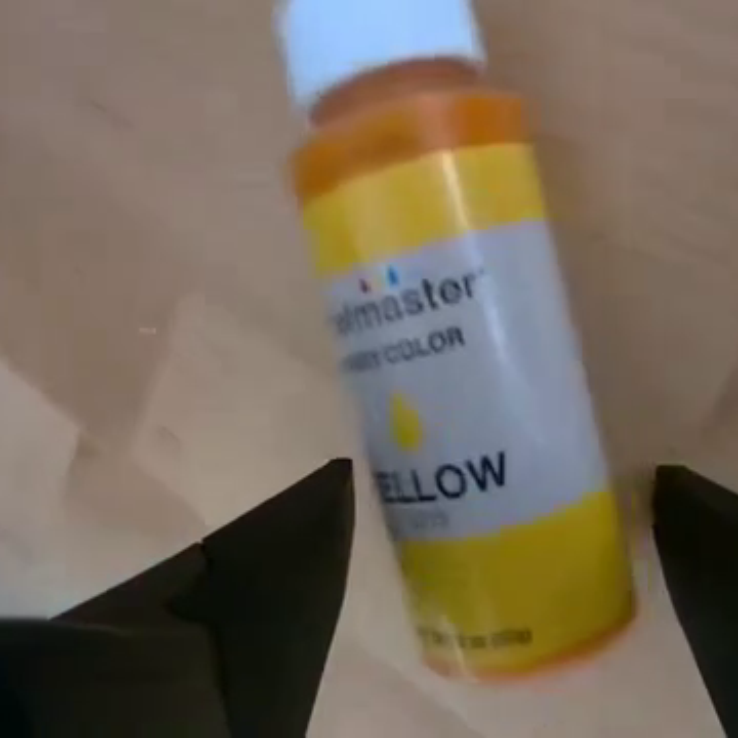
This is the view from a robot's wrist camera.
How far does the yellow food-colour bottle extend at its longest (centimeters)? Answer in JSON. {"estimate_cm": 7.5}
depth from camera for the yellow food-colour bottle
Give it in centimeters. Answer in JSON. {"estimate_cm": 7.8}
In the real world, how wide is the yellow food-colour bottle (centimeters)? Answer in JSON. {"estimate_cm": 2.9}
